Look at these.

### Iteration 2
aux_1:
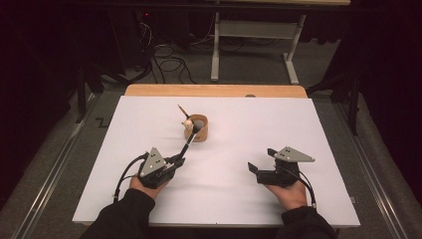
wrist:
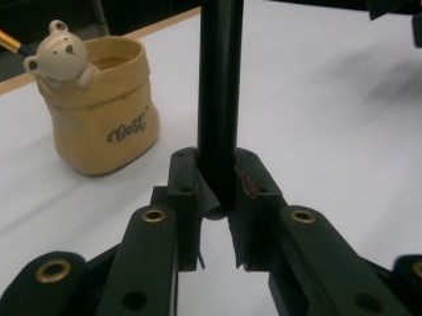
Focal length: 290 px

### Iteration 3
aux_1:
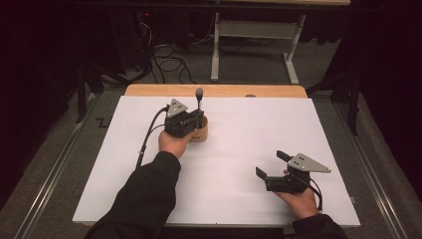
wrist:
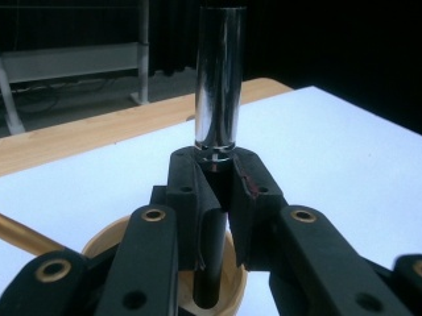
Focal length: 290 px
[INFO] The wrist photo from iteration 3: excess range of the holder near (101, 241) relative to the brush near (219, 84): 2.9 centimetres
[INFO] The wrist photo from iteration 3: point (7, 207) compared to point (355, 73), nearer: point (7, 207)
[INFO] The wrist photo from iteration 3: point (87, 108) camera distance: 170.7 centimetres
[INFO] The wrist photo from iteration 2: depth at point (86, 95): 16.9 centimetres
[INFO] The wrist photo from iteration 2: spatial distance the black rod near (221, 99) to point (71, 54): 11.3 centimetres
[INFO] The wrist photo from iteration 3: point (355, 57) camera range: 89.3 centimetres
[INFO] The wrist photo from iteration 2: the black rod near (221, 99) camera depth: 7.9 centimetres
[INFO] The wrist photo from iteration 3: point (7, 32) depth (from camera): 119.6 centimetres
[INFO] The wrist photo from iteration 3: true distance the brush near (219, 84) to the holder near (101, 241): 8.0 centimetres
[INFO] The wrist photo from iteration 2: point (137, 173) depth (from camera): 21.2 centimetres
